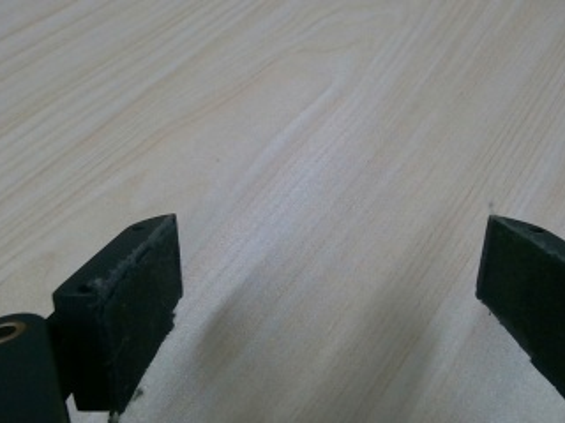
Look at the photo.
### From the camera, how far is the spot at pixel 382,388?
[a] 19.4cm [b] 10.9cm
b

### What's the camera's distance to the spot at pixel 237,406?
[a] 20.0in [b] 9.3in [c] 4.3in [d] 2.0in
c

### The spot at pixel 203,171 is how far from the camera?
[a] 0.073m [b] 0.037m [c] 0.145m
c

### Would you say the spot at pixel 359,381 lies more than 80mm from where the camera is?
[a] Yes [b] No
a

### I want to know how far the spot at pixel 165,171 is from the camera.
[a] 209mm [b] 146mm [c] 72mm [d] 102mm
b

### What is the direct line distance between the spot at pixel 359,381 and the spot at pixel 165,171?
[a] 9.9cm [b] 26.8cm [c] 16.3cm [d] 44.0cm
a

